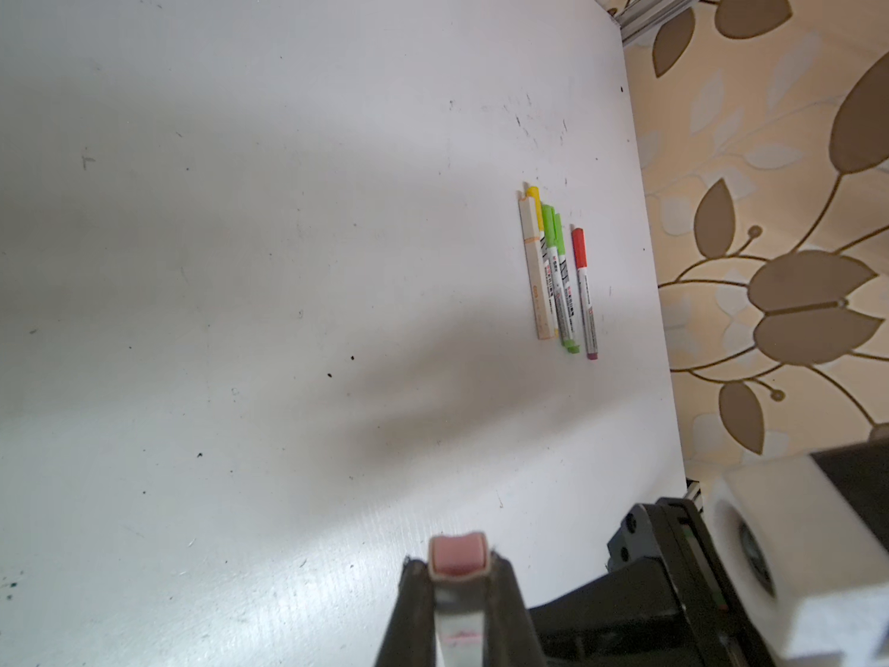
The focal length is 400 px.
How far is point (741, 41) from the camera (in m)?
0.576
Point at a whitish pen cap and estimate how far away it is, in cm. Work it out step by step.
Location: (530, 219)
Edge pixels: (524, 197), (534, 239)
Size in pixels = √((534 − 524)² + (239 − 197)²) = 43 px
Actual size ≈ 4.0 cm
Depth = focal length × actual size ÷ size in pixels = 400 × 4.0 ÷ 43 = 37.2 cm
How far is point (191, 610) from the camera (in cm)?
18.6
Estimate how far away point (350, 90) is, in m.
0.272
